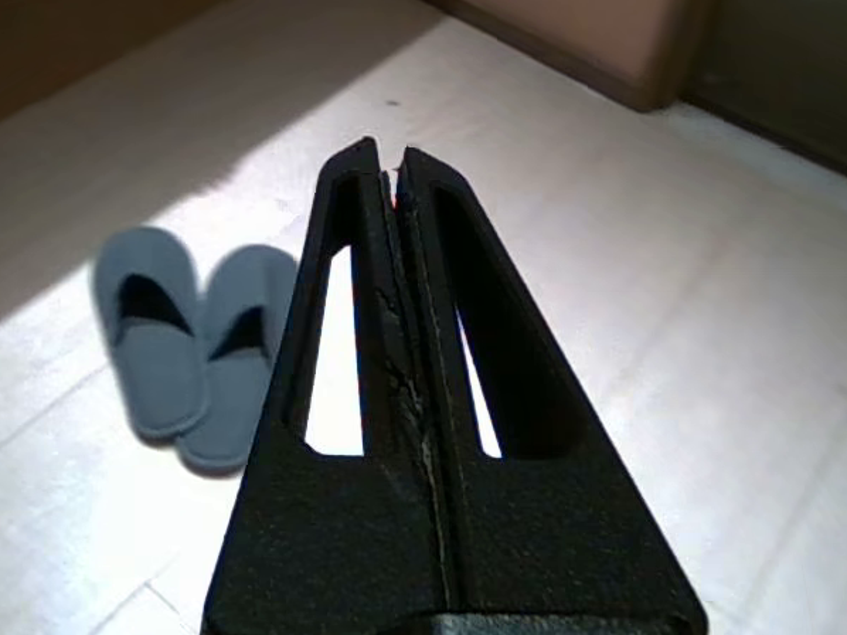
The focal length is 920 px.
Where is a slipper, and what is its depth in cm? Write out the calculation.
Location: (142, 262)
Opposite edges: (105, 341), (191, 326)
Span in the image = √((191 - 105)² + (341 - 326)²) = 87 px
Physical span ≈ 8.9 cm
Distance from the camera = focal length · physical span / span in the image = 920 · 8.9 / 87 = 94.1 cm
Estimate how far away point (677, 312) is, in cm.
102.3
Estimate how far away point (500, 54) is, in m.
1.35
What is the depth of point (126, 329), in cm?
94.1
